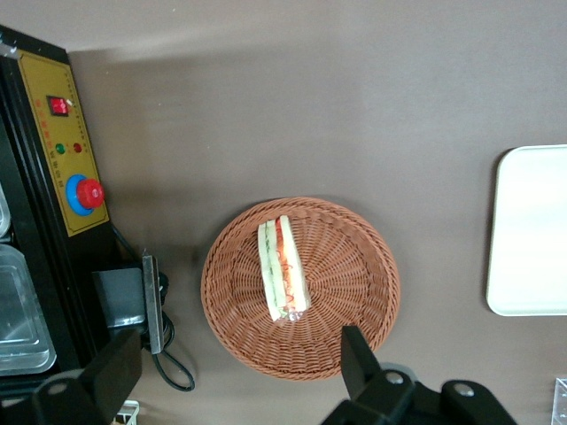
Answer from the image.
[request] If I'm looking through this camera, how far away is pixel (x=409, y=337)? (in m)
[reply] 0.570 m
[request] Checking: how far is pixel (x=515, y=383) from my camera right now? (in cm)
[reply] 57.5 cm
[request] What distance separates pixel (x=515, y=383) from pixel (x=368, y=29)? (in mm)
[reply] 614 mm
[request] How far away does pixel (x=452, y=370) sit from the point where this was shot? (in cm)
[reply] 57.8 cm
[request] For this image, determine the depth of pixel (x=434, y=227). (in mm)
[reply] 526 mm
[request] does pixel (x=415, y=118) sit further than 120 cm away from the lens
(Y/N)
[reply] N
